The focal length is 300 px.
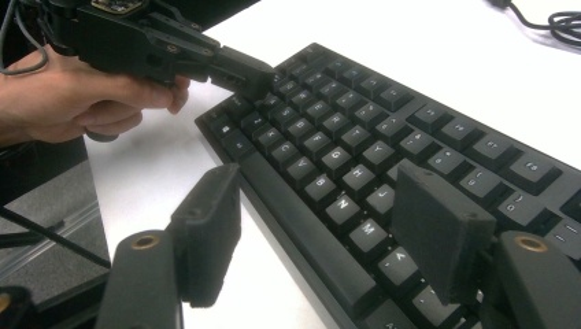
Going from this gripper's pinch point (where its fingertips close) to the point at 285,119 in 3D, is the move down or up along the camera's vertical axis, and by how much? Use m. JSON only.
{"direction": "up", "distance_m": 0.037}

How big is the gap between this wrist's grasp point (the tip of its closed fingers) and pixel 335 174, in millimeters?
58

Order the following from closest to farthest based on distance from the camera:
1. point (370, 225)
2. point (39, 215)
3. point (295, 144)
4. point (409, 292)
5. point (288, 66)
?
point (409, 292) → point (370, 225) → point (295, 144) → point (288, 66) → point (39, 215)

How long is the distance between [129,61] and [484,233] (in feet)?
0.63

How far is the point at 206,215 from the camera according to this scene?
0.07 m

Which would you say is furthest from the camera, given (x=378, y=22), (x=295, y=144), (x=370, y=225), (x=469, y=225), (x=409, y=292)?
(x=378, y=22)

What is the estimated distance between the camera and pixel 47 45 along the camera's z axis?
0.19 metres

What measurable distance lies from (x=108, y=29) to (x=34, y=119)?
0.295 ft

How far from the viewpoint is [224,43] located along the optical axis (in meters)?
0.35

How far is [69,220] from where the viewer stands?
3.817ft

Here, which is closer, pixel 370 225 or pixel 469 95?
pixel 370 225

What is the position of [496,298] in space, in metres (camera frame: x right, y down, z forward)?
(0.045, 0.029, 0.064)

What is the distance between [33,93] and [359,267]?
220 mm

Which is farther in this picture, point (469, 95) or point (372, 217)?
point (469, 95)

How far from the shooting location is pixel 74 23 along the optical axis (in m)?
0.16

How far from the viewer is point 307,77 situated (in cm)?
23.4

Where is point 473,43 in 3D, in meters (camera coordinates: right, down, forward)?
(0.149, -0.099, 0.240)

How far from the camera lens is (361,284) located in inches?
5.01

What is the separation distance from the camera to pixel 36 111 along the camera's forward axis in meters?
0.19

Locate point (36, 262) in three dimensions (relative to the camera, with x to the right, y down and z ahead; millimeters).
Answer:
(-939, 363, 1095)

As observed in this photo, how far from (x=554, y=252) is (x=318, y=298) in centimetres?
9.5

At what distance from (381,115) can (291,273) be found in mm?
108

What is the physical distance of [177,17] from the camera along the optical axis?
0.21m

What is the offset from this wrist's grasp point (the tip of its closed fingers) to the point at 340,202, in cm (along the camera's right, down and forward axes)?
(1.7, 1.3, 4.2)

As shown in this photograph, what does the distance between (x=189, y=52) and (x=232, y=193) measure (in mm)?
128

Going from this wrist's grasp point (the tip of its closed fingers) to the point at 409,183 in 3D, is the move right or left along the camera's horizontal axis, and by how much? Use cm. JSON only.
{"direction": "right", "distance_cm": 2.7}

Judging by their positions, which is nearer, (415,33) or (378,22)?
(415,33)
